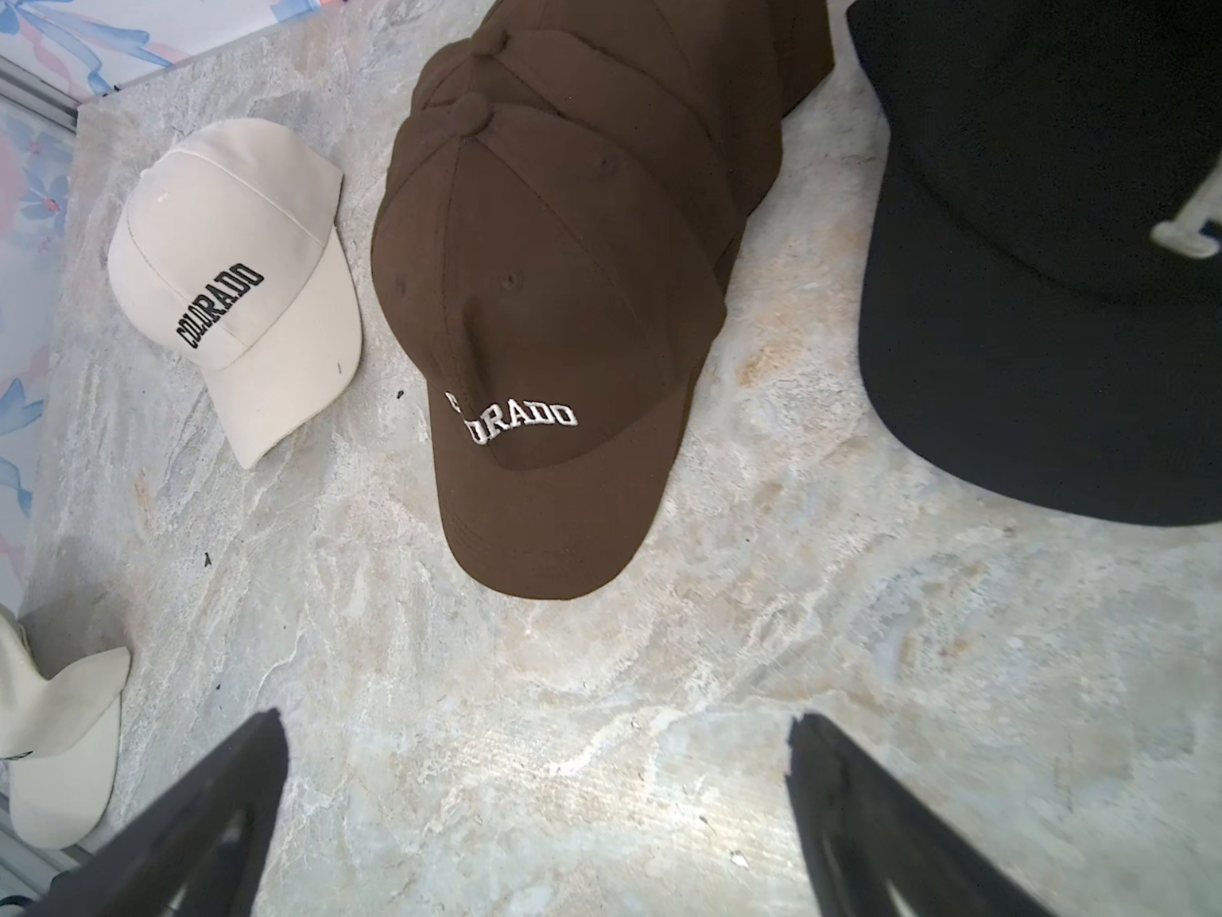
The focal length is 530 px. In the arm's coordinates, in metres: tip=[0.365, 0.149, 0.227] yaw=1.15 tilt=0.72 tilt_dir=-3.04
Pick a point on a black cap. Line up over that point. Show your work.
Black cap: at (1101, 305)
Spot straight below the gripper: (707, 596)
Offset right in the image ≈ 0.157 m
Offset up in the image ≈ 0.114 m
Image right, in the arm's axes = (cos(yaw), sin(yaw)) = (cos(1.15), sin(1.15)) = (0.408, 0.913)
Image up, in the arm's axes = (-sin(yaw), cos(yaw)) = (-0.913, 0.408)
Move = offset right * image right + offset up * image up = 0.157 * (0.408, 0.913) + 0.114 * (-0.913, 0.408) = (-0.040, 0.190) m
Goal = tip + move = (0.365, 0.149) + (-0.040, 0.190) = (0.325, 0.339) m
Length of the move = sqrt((-0.040)^2 + 0.190^2) = 0.194 m
Lined up already (within 0.02 m)? 0.194 >= 0.02, so no
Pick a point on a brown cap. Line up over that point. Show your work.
Brown cap: at (550, 298)
Spot straight below the gripper: (707, 596)
Offset right in the image ≈ -0.038 m
Offset up in the image ≈ 0.117 m
Image right, in the arm's axes = (cos(yaw), sin(yaw)) = (cos(1.15), sin(1.15)) = (0.408, 0.913)
Image up, in the arm's axes = (-sin(yaw), cos(yaw)) = (-0.913, 0.408)
Move = offset right * image right + offset up * image up = -0.038 * (0.408, 0.913) + 0.117 * (-0.913, 0.408) = (-0.122, 0.013) m
Goal = tip + move = (0.365, 0.149) + (-0.122, 0.013) = (0.243, 0.162) m
Length of the move = sqrt((-0.122)^2 + 0.013^2) = 0.123 m
Lined up already (within 0.02 m)? 0.123 >= 0.02, so no
